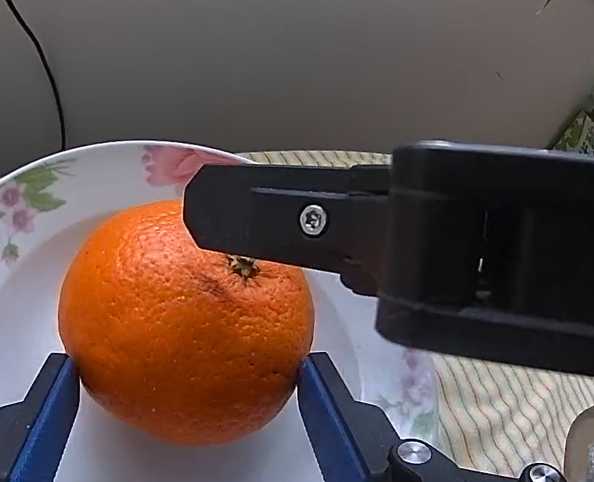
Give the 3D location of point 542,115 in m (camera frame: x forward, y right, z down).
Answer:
(0.646, 0.396, -0.189)

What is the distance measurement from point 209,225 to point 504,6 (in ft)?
1.609

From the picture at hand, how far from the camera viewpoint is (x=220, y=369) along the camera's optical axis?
0.105 meters

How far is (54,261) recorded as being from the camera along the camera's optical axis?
0.490 feet

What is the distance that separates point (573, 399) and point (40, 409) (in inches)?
10.79

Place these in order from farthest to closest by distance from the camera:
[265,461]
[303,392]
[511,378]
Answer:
[511,378] → [265,461] → [303,392]

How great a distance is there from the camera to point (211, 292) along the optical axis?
0.109 metres

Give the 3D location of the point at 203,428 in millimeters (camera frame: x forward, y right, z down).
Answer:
(108, -22, 47)

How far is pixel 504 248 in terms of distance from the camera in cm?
4.3

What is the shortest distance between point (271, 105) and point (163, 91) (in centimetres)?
10.4

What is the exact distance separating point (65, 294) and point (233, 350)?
4.9 cm

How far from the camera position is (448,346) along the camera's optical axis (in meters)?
0.044

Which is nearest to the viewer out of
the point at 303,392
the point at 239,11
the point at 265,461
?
the point at 303,392

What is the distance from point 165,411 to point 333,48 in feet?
1.191

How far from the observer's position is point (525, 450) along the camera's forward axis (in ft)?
0.644

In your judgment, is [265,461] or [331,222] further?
[265,461]

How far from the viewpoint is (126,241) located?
0.376 ft

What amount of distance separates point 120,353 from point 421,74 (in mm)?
453

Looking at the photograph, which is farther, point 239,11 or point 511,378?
point 239,11

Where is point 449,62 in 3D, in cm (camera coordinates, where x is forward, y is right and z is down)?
(47.0, 17.5, -19.0)

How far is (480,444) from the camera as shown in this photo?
7.50 inches

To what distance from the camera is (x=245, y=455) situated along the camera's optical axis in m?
0.146

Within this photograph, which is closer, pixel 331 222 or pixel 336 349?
pixel 331 222
